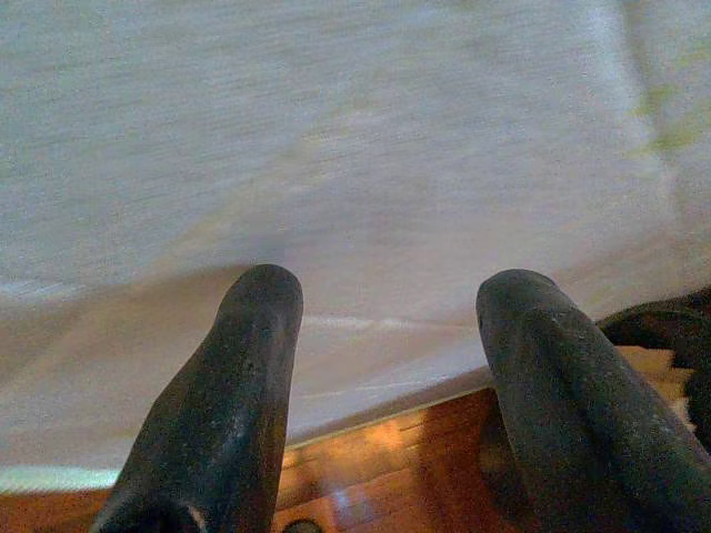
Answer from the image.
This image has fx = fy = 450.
Work out how far the surface at 123,318 is from the camera's viewpoint. Round it.

12cm

How far does the surface at 64,133 sit from the surface at 546,364? Round it.

8cm

Distance from camera to the surface at 563,43: does it exceed 4cm? Answer yes or no.

yes

In the actual world, the surface at 123,318 is how far from the surface at 333,478? Round it.

58cm

how far away is the surface at 546,364 from the camera in this shot
Round it.

7cm

Compare the depth of the surface at 333,478 and the surface at 453,253. Which is farther?

the surface at 333,478

The surface at 64,133: less than 4cm from camera? Answer yes or no.

no

I'd like the distance from the camera to the surface at 330,63. Round it.

7cm

